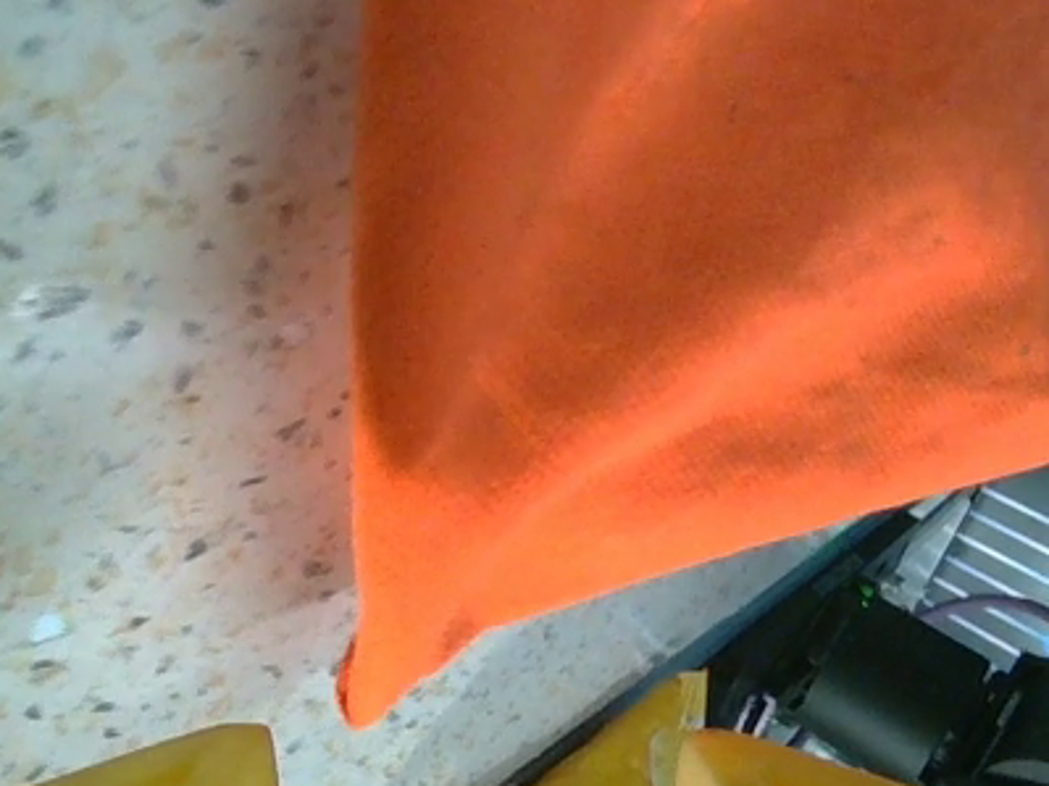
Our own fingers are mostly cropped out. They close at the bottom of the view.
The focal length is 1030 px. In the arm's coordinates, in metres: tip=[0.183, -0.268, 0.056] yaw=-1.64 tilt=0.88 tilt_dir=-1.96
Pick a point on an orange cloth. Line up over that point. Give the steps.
Orange cloth: pixel (818, 153)
Where the gripper would land: (168, 534)
Gap right in the picture ≈ 0.094 m
Gap up in the picture ≈ 0.021 m
Picture right, in the arm's axes = (cos(yaw), sin(yaw)) = (cos(-1.64), sin(-1.64)) = (-0.069, -0.998)
Picture up, in the arm's axes = (-sin(yaw), cos(yaw)) = (0.998, -0.069)
Move = gap right * picture right + gap up * picture up = 0.094 * (-0.069, -0.998) + 0.021 * (0.998, -0.069) = (0.014, -0.095) m
New position = tip + move = (0.183, -0.268) + (0.014, -0.095) = (0.197, -0.363) m
Distance to move = sqrt(0.014^2 + (-0.095)^2) = 0.096 m
Lined up already (within 0.02 m)? 0.096 >= 0.02, so no
